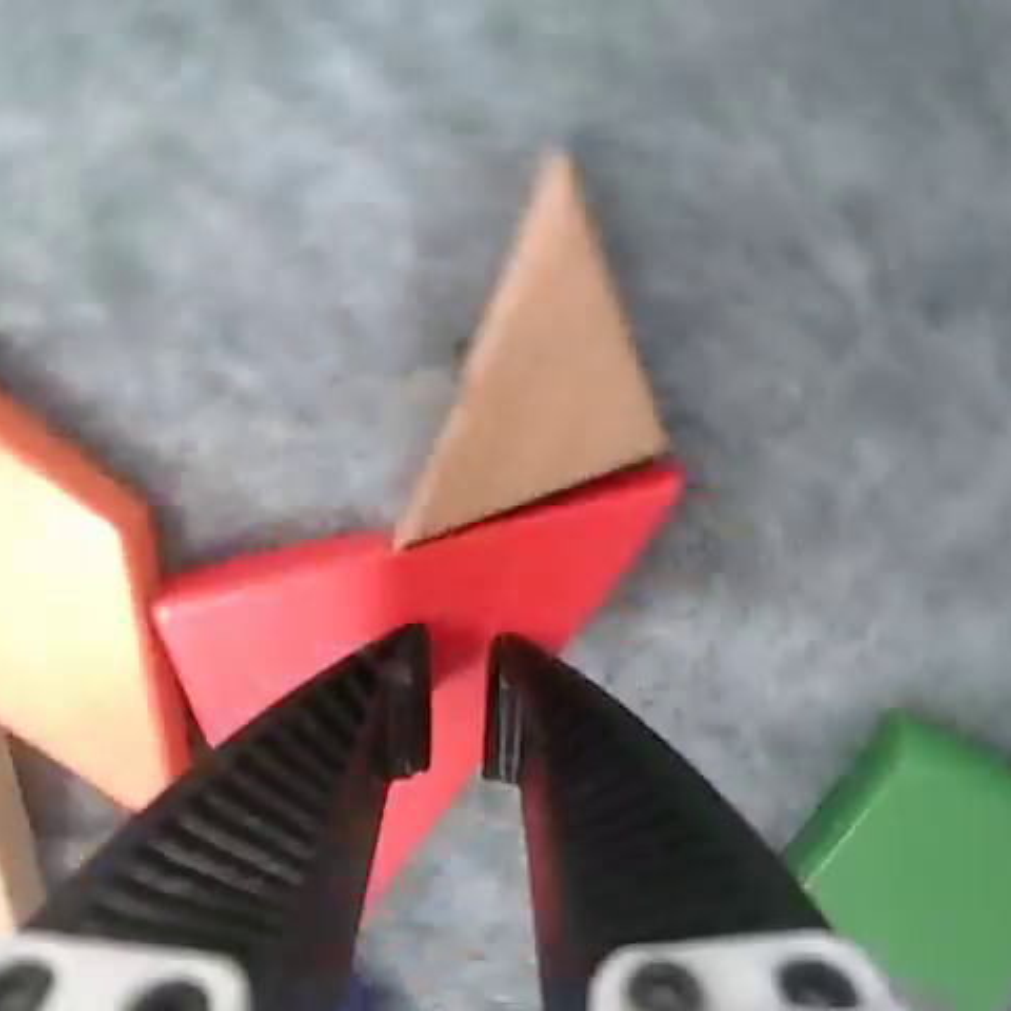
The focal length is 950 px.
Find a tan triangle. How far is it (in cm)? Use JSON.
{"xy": [538, 388], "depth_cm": 10.6}
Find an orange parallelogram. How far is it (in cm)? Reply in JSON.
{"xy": [24, 571], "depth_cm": 11.6}
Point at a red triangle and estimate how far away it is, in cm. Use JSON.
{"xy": [527, 557], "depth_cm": 11.7}
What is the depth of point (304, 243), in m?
0.107
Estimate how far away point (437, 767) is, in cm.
13.1
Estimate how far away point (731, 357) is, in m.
0.110
